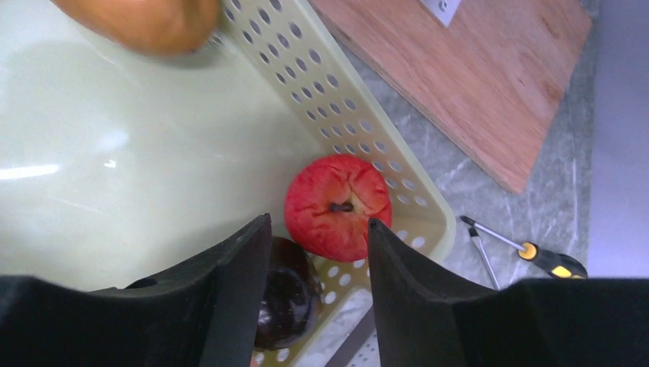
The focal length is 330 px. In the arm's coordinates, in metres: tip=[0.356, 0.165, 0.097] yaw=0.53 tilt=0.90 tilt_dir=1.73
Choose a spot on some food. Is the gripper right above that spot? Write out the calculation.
Food: pixel (291, 302)
Where the gripper would land: (289, 211)
Offset right in the picture ≈ -0.002 m
Offset up in the picture ≈ -0.047 m
Picture right, in the arm's axes = (cos(yaw), sin(yaw)) = (cos(0.53), sin(0.53)) = (0.863, 0.506)
Picture up, in the arm's axes = (-sin(yaw), cos(yaw)) = (-0.506, 0.863)
Move = offset right × picture right + offset up × picture up = -0.002 × (0.863, 0.506) + (-0.047) × (-0.506, 0.863) = (0.022, -0.042) m
Goal = tip + move = (0.356, 0.165) + (0.022, -0.042) = (0.378, 0.123) m
Distance to move = √(0.022² + (-0.042)²) = 0.047 m
Lined up (within 0.02 m)? 0.047 ≥ 0.02, so no
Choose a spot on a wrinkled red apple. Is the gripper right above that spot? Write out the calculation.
Wrinkled red apple: pixel (337, 196)
Where the gripper would land: (289, 211)
Offset right in the picture ≈ 0.023 m
Offset up in the picture ≈ 0.008 m
Picture right, in the arm's axes = (cos(yaw), sin(yaw)) = (cos(0.53), sin(0.53)) = (0.863, 0.506)
Picture up, in the arm's axes = (-sin(yaw), cos(yaw)) = (-0.506, 0.863)
Move = offset right × picture right + offset up × picture up = 0.023 × (0.863, 0.506) + 0.008 × (-0.506, 0.863) = (0.016, 0.019) m
Goal = tip + move = (0.356, 0.165) + (0.016, 0.019) = (0.372, 0.184) m
Distance to move = √(0.016² + 0.019²) = 0.025 m
Lined up (within 0.02 m)? 0.025 ≥ 0.02, so no
